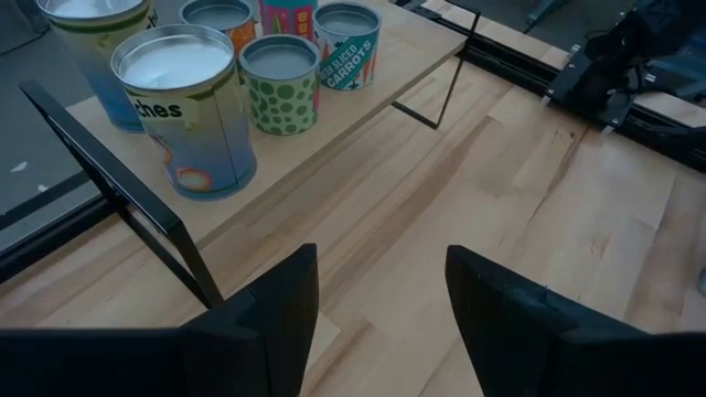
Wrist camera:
Need depth of the surface at <359, 201> from the camera.
Answer: 461 millimeters.
Need depth of the surface at <568, 151> from the camera.
Answer: 551 millimeters.
Need depth of the surface at <49, 74> from the camera.
Answer: 1883 millimeters.
Need depth of the surface at <61, 326> from the camera.
Answer: 345 millimeters.
Need depth of the surface at <455, 323> from the camera.
Answer: 377 millimeters.
Need depth of the surface at <192, 232> from the camera.
Answer: 245 millimeters.
